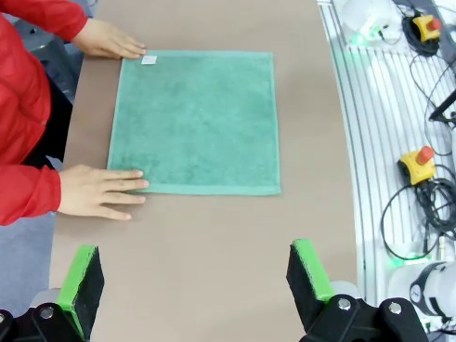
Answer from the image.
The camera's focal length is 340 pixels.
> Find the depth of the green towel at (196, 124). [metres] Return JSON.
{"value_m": 0.697}
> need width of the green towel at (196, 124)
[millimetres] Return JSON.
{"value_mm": 347}
